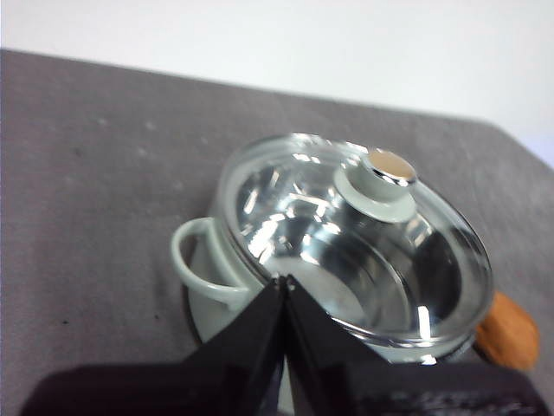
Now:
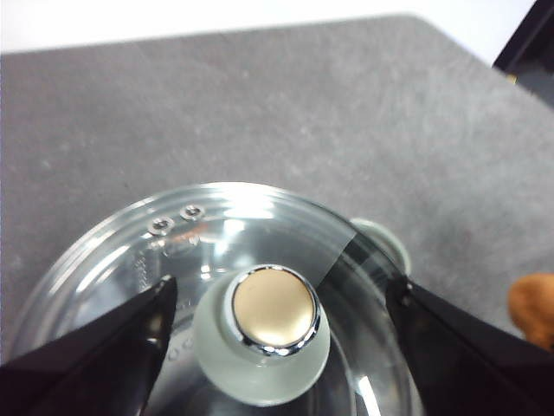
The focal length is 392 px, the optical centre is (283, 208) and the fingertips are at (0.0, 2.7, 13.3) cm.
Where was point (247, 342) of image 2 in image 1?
[378, 173]
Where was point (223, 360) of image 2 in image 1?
[357, 195]
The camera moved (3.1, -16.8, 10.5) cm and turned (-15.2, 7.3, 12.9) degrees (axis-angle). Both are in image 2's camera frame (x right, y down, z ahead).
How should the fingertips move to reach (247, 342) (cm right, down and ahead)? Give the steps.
Same point in image 1: (378, 173)
Lens distortion: small
Corrected for the turn = (378, 173) rotated by (15.2, -7.3, -12.9) degrees = (308, 50)
Parallax in y = 50 - 342 = -292 px
Pixels from centre = 50 - 208 = -158 px
Depth = (focal length * move down - pixels from centre * move ahead) / parallax = (392 * (-16.8) - (-158) * 10.5) / (-292) = (-6585.6 - (-1659)) / (-292) = -4926.6 / (-292) = 16.9 cm
Right of the camera = (x - centre x) * depth / focal length = (247 - 283) * 16.9 / 392 = -1.6 cm
Down from the camera = (y - centre y) * depth / focal length = (342 - 208) * 16.9 / 392 = 5.8 cm
From the fingertips = (right, down, depth) - fingertips = (-1.6, 5.8, 16.9) - (0.0, 2.7, 13.3) = (-1.6, 3.1, 3.6) cm
Between the fingers? no
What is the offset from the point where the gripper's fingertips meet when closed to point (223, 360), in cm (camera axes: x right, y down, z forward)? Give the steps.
Same point in image 1: (357, 195)
Lens distortion: small
Corrected for the turn = (357, 195) rotated by (15.2, -7.3, -12.9) degrees = (292, 78)
Parallax in y = 78 - 360 = -282 px
Pixels from centre = 78 - 208 = -130 px
Depth = (focal length * move down - pixels from centre * move ahead) / parallax = (392 * (-16.8) - (-130) * 10.5) / (-282) = (-6585.6 - (-1365)) / (-282) = -5220.6 / (-282) = 18.5 cm
Right of the camera = (x - centre x) * depth / focal length = (223 - 283) * 18.5 / 392 = -2.8 cm
Down from the camera = (y - centre y) * depth / focal length = (360 - 208) * 18.5 / 392 = 7.2 cm
From the fingertips = (right, down, depth) - fingertips = (-2.8, 7.2, 18.5) - (0.0, 2.7, 13.3) = (-2.8, 4.5, 5.2) cm
Between the fingers? no
